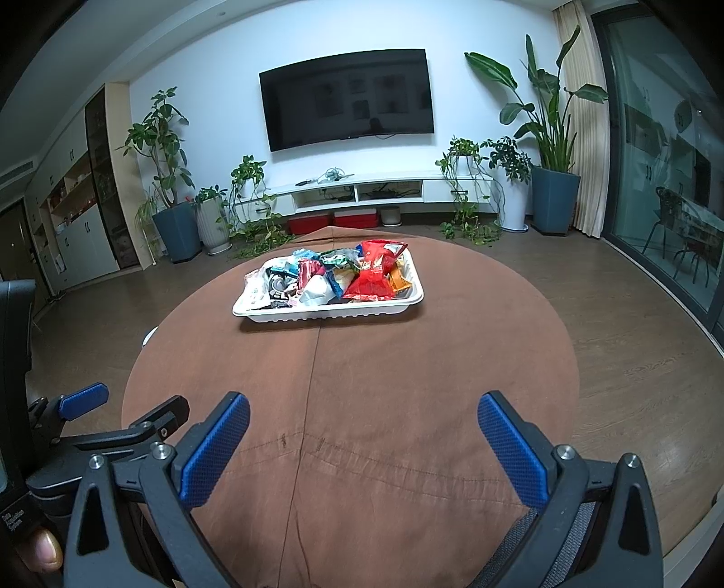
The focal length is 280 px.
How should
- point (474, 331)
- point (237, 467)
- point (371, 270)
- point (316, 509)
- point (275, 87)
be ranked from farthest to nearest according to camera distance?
point (275, 87)
point (371, 270)
point (474, 331)
point (237, 467)
point (316, 509)

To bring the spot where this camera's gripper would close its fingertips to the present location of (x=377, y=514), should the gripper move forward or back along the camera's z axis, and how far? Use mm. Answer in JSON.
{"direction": "forward", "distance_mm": 42}

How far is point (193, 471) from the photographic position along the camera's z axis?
0.203 feet

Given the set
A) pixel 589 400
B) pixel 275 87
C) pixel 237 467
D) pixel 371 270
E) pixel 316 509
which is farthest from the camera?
pixel 275 87

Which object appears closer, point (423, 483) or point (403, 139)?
point (423, 483)

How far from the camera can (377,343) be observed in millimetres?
335

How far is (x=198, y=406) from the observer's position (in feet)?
0.89

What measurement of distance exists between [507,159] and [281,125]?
178.4 centimetres

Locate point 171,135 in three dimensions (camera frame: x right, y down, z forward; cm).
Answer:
(-173.8, -163.9, 166.5)

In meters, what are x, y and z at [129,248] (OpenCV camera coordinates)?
(-2.538, -0.733, 2.157)

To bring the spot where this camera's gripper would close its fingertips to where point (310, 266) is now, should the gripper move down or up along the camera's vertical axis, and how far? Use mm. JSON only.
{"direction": "up", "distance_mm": 112}

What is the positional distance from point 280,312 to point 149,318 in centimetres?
168.0

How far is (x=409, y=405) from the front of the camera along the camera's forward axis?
256 mm

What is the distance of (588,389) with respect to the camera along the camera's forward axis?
0.72 meters

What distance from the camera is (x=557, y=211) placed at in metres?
1.67

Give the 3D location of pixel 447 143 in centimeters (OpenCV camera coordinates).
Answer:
(66.9, -136.7, 182.5)

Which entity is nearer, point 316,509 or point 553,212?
point 316,509

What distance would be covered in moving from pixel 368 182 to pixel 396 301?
1.75 metres

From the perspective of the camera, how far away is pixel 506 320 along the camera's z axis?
0.34m

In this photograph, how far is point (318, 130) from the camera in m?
1.83

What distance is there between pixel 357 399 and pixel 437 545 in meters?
0.16

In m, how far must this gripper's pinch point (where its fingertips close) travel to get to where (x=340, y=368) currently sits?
0.18

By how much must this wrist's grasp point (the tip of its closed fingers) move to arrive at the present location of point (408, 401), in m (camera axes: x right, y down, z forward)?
(0.043, 0.047, 0.131)

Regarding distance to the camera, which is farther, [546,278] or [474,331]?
[546,278]

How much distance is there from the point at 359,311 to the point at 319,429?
174mm

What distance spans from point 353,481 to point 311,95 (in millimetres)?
2398

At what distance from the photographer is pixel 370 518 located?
169 millimetres
